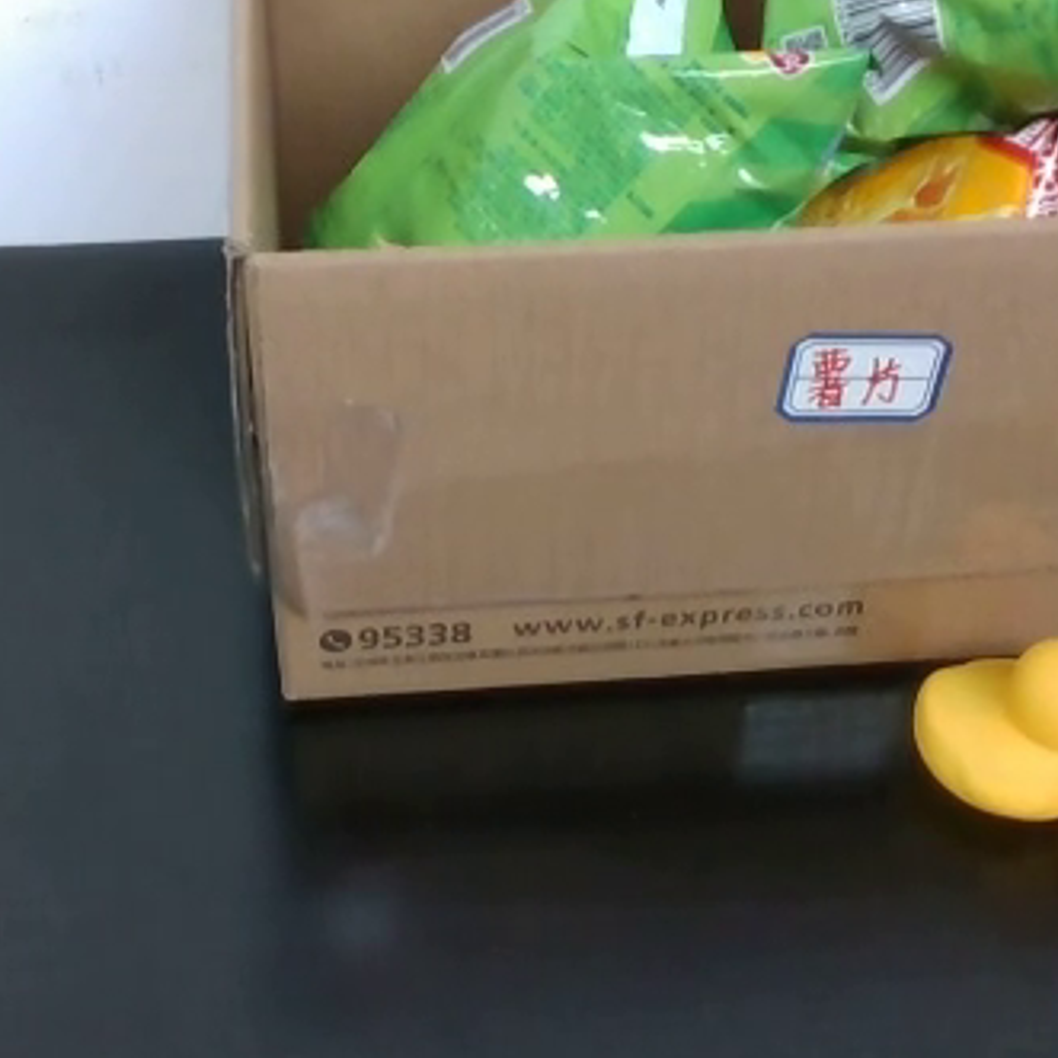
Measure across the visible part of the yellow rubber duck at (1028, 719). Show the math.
Physical size ≈ 4.2 cm
Edges: (1012, 660), (1055, 817)
Apparent size = √((1055 - 1012)² + (817 - 660)²) = 163 px
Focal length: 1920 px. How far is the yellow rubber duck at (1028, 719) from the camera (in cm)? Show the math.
Depth = focal length × physical size / apparent size = 1920 × 4.2 / 163 = 49.5 cm
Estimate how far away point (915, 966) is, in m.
0.463
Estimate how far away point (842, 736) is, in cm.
51.3
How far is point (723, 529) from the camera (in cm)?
48.0
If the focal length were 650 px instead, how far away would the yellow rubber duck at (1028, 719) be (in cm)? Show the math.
Depth = focal length × physical size / apparent size = 650 × 4.2 / 163 = 16.7 cm
